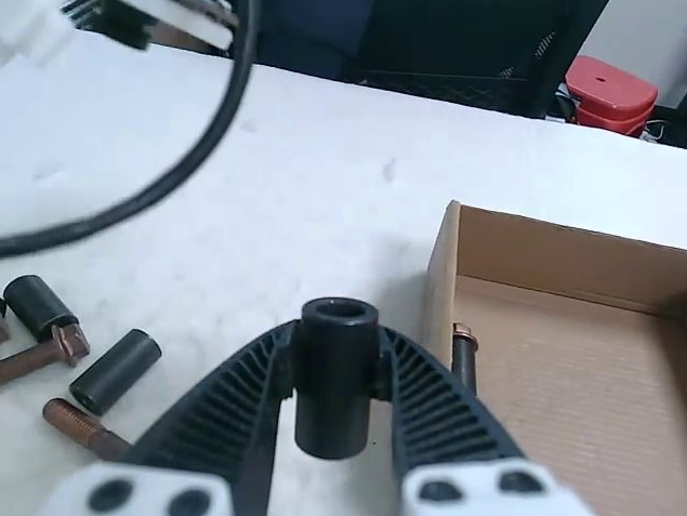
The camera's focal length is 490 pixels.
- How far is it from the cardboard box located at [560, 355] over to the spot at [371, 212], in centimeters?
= 13.0
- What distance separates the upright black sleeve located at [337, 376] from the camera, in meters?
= 0.118
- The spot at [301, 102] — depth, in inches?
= 14.6
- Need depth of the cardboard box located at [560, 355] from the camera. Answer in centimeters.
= 23.7
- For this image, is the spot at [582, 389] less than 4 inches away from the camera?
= nope
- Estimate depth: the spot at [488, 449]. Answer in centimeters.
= 8.6
